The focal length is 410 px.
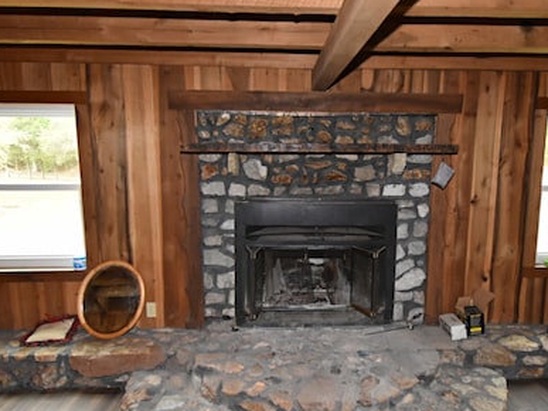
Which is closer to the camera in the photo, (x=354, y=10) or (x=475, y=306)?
(x=354, y=10)

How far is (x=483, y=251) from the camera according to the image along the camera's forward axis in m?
3.02

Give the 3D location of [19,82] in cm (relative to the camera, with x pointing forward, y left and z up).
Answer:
(291, 170, 82)

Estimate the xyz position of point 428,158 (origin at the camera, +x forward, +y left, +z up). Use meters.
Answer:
(2.95, -1.14, 0.34)

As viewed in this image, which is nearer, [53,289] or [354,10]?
[354,10]

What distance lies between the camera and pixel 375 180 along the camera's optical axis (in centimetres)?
298

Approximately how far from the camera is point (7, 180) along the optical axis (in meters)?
3.09

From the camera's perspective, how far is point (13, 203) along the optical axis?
3118 mm

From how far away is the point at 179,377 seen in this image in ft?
8.79

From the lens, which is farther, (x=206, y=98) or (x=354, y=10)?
(x=206, y=98)

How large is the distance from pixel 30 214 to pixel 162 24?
69.4 inches

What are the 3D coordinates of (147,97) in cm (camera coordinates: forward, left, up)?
(293, 86, 74)

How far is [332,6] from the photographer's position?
1.57m

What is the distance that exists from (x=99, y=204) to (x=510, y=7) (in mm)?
2711

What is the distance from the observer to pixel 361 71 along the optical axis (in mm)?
2848

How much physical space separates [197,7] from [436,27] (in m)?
1.31

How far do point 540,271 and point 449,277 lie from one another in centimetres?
71

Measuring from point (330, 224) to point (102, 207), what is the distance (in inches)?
64.3

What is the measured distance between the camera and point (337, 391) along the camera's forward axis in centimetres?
231

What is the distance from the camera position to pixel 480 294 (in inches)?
119

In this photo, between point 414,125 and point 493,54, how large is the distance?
2.26ft
